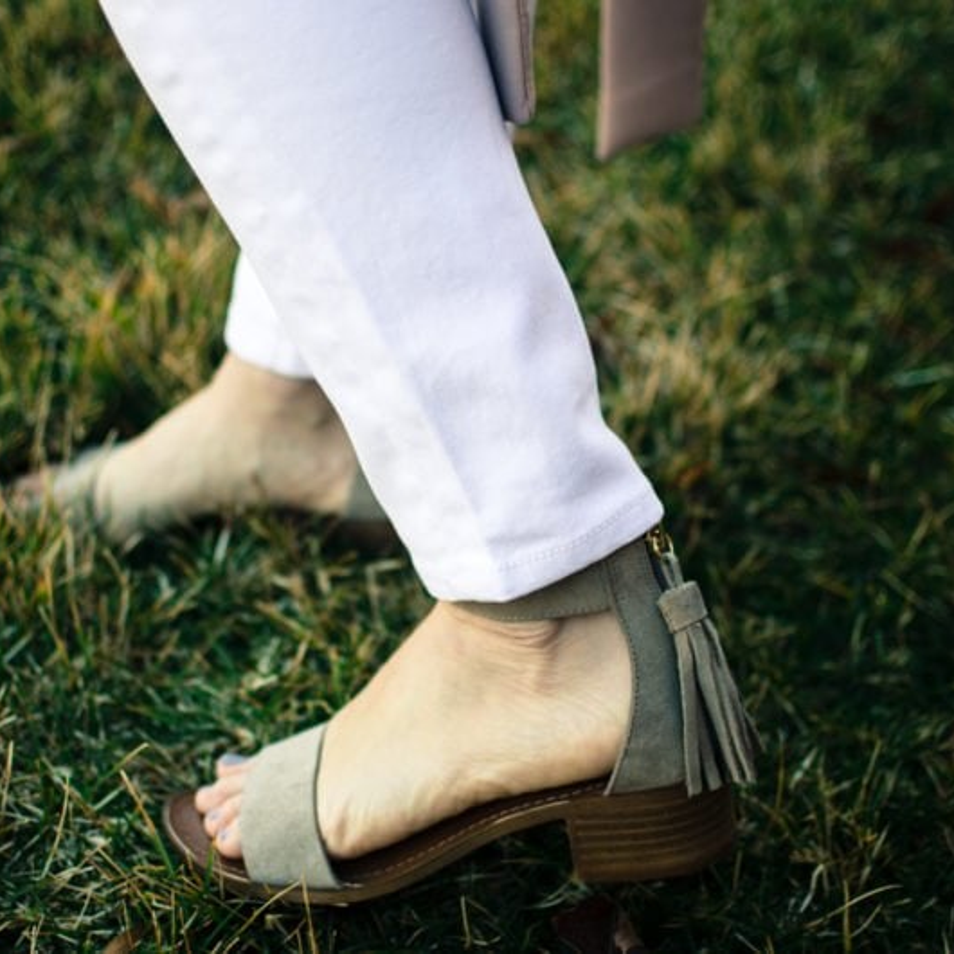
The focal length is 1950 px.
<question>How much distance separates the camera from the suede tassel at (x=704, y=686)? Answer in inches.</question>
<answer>31.2 inches</answer>
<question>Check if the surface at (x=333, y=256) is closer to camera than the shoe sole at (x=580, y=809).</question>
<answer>yes</answer>
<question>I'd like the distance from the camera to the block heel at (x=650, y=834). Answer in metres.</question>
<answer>0.829 metres</answer>
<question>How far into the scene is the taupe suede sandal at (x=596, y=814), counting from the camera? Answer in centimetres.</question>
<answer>83.0 centimetres</answer>
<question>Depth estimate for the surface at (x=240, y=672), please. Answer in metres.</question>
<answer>0.989 metres</answer>
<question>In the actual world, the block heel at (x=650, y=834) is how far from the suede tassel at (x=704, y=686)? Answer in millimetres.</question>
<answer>79 millimetres</answer>
